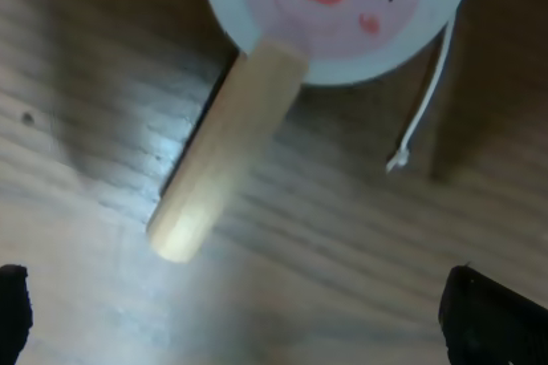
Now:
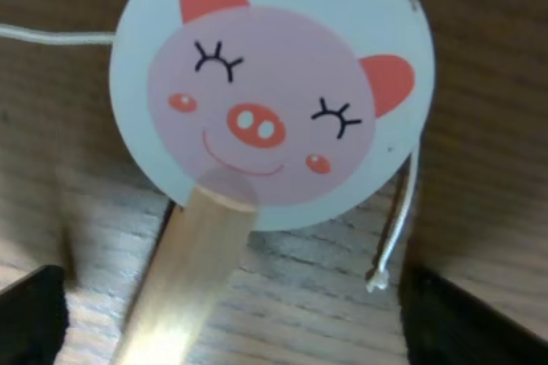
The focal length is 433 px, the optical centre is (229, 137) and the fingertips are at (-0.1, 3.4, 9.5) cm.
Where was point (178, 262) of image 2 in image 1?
[235, 106]
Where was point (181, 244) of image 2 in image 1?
[239, 91]
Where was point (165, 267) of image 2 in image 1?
[222, 112]
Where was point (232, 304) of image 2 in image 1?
[263, 176]
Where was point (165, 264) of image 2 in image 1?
[223, 109]
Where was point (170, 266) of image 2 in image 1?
[228, 110]
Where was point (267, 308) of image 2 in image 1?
[293, 183]
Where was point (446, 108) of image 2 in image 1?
out of view
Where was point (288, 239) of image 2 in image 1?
[323, 114]
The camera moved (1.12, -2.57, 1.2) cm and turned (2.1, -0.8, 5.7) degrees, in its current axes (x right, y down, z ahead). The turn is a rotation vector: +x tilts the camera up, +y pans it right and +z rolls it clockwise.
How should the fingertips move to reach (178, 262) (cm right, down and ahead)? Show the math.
Match in image 1: (235, 106)
Lens distortion: small
Corrected for the turn = (235, 106) rotated by (-2.1, 0.8, -5.7) degrees = (239, 121)
Parallax in y = 121 − 262 = -141 px
Pixels from centre = 121 − 137 = -16 px
Depth = (focal length × move down − pixels from centre × move ahead) / parallax = (433 × (-2.57) − (-16) × 1.2) / (-141) = (-1112.81 − (-19.2)) / (-141) = -1093.61 / (-141) = 7.8 cm
Right of the camera = (x − centre x) × depth / focal length = (178 − 229) × 7.8 / 433 = -0.9 cm
Down from the camera = (y − centre y) × depth / focal length = (262 − 137) × 7.8 / 433 = 2.3 cm
From the fingertips = (right, down, depth) − fingertips = (-0.9, 2.3, 7.8) − (-0.1, 3.4, 9.5) = (-0.8, -1.1, -1.7) cm
Between the fingers? no
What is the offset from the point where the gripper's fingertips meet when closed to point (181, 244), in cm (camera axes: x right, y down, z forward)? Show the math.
Match in image 1: (239, 91)
Lens distortion: small
Corrected for the turn = (239, 91) rotated by (-2.1, 0.8, -5.7) degrees = (241, 106)
Parallax in y = 106 − 244 = -138 px
Pixels from centre = 106 − 137 = -31 px
Depth = (focal length × move down − pixels from centre × move ahead) / parallax = (433 × (-2.57) − (-31) × 1.2) / (-138) = (-1112.81 − (-37.2)) / (-138) = -1075.61 / (-138) = 7.8 cm
Right of the camera = (x − centre x) × depth / focal length = (181 − 229) × 7.8 / 433 = -0.9 cm
Down from the camera = (y − centre y) × depth / focal length = (244 − 137) × 7.8 / 433 = 1.9 cm
From the fingertips = (right, down, depth) − fingertips = (-0.9, 1.9, 7.8) − (-0.1, 3.4, 9.5) = (-0.8, -1.5, -1.7) cm
Between the fingers? no
